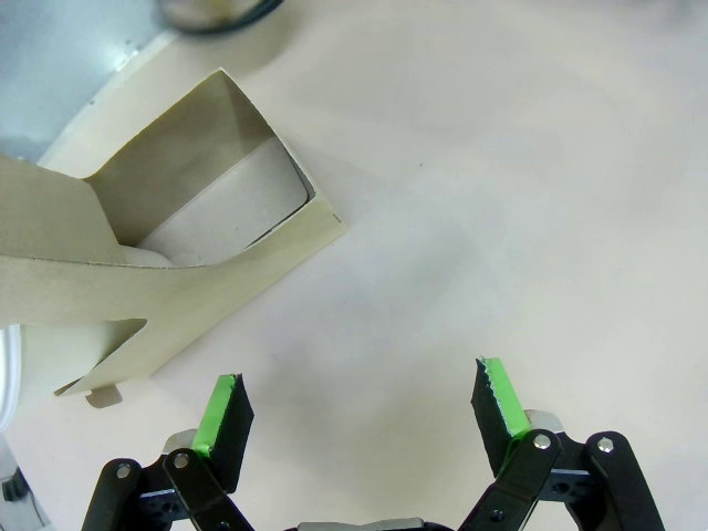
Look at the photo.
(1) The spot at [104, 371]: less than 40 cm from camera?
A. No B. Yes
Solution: B
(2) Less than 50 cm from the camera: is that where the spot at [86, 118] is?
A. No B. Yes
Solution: B
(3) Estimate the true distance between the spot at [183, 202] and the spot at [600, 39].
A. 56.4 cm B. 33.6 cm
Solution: B
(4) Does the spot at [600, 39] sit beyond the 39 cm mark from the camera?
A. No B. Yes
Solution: A
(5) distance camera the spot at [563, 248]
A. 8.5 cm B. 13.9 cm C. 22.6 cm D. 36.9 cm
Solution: C
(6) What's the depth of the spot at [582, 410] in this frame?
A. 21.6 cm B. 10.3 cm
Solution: A
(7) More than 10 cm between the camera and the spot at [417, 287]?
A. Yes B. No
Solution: A
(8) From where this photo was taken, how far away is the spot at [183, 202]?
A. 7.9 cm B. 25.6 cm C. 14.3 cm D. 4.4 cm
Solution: B
